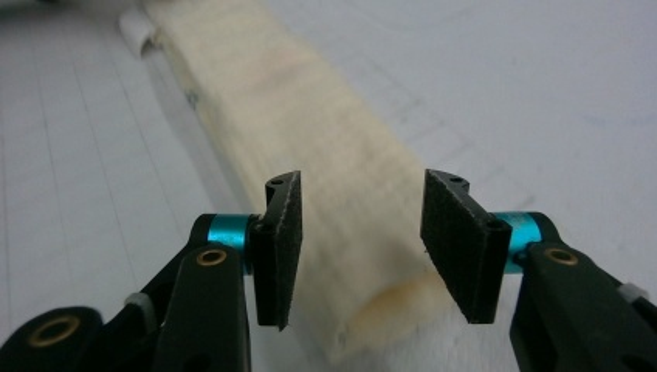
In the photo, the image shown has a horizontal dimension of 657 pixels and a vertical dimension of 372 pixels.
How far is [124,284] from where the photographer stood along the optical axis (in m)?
0.140

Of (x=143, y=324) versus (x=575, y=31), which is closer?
(x=143, y=324)

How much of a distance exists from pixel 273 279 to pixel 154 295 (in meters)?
0.023

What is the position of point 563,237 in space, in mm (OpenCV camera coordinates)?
(97, 22, 138)

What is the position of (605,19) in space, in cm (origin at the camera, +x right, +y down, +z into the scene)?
(18.4, -11.1, 22.3)

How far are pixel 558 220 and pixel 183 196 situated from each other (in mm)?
170

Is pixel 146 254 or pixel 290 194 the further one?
pixel 146 254

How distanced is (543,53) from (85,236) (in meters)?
0.272

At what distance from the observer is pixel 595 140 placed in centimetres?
16.6

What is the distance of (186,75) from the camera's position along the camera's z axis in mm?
211

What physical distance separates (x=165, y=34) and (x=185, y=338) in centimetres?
24.3

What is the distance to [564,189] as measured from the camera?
0.495 feet

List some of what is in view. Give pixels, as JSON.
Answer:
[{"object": "cloth", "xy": [287, 93]}]

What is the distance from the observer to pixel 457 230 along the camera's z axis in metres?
0.077

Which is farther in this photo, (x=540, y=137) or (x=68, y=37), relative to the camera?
(x=68, y=37)

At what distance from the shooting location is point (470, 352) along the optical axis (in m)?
0.116

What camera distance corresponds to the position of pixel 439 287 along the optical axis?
12.9 centimetres

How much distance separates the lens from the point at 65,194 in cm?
17.0
